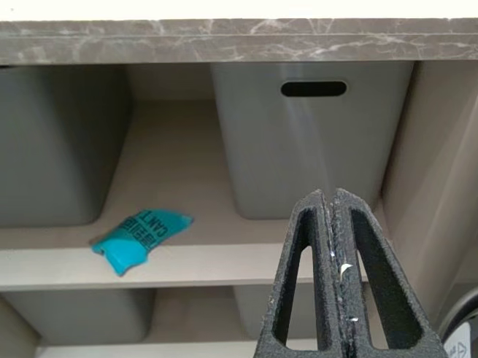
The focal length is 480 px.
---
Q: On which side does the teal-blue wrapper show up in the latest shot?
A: Left
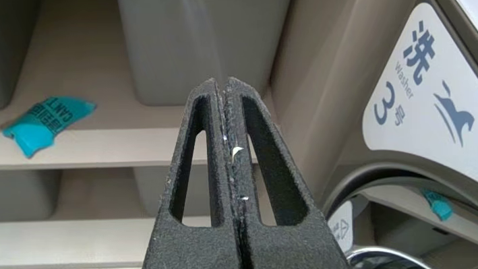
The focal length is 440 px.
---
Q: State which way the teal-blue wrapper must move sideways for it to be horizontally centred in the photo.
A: Right
